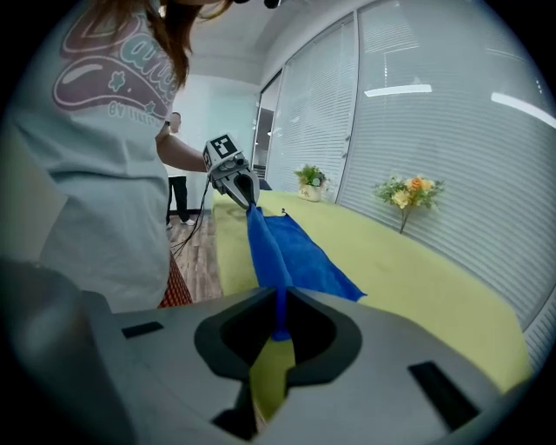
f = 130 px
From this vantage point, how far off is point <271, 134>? 140.8cm
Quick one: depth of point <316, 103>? 74.3cm
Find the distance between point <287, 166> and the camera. 114.1cm
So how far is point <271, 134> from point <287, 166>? 64.3cm
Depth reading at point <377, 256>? 23.9cm
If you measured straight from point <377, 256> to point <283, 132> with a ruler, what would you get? 137.1cm
